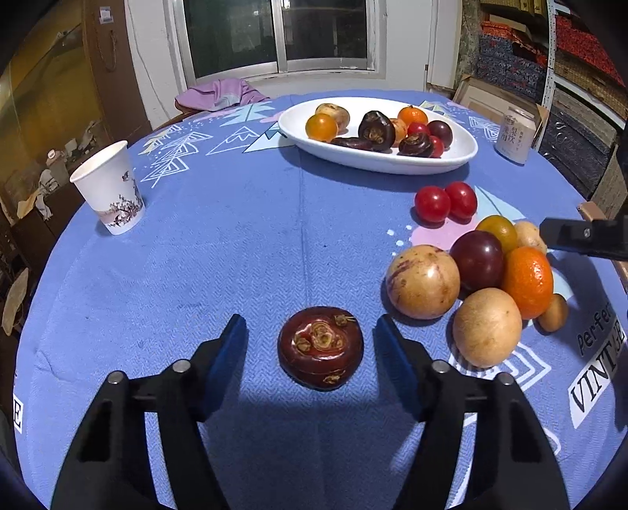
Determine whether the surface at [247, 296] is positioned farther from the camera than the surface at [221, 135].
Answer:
no
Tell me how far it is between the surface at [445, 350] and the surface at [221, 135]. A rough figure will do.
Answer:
approximately 410mm
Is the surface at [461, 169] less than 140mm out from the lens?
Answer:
no
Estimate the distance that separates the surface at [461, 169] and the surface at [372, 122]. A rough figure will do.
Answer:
approximately 127mm
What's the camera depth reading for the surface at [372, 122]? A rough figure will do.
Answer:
approximately 229mm
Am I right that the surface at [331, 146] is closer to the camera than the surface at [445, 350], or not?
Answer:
no
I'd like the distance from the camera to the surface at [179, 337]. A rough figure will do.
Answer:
approximately 128mm
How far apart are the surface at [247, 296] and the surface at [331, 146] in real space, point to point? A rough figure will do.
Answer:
approximately 145mm
